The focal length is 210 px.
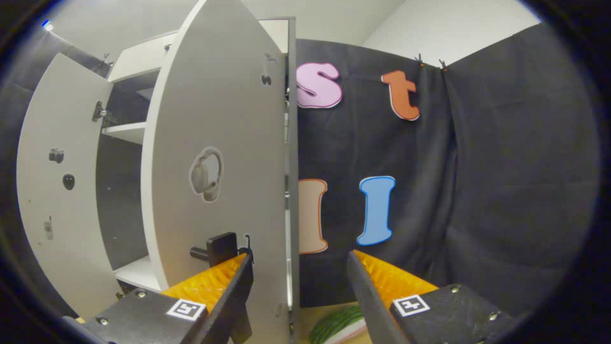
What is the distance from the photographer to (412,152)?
82.7 centimetres

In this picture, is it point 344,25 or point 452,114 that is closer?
point 452,114

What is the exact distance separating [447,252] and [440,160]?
54.4 cm

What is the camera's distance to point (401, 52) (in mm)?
1337

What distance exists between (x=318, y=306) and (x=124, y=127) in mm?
1076

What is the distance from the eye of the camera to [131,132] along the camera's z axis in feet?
1.224

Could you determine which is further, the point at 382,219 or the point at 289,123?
the point at 382,219

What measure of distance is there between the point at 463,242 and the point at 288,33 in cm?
117.0

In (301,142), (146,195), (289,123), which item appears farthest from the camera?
(301,142)

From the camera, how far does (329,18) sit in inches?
63.22

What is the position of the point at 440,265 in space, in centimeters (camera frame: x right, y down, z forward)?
(73.8, 57.5, 82.6)

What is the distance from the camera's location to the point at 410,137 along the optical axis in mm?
825

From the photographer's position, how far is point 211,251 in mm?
123

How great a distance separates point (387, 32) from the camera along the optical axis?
1.490m

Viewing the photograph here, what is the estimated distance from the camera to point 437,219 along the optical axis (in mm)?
837

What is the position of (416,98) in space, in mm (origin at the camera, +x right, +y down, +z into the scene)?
(547, -401, 837)

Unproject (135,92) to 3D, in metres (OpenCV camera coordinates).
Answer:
(-0.525, -0.280, 0.422)

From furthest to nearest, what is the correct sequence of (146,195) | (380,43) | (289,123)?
(380,43), (289,123), (146,195)

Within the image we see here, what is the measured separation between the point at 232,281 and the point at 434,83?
122.5 centimetres

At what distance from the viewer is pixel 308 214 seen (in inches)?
30.28

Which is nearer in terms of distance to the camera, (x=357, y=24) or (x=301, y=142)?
(x=301, y=142)

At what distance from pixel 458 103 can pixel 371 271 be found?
113.3cm

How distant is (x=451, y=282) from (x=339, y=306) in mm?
615
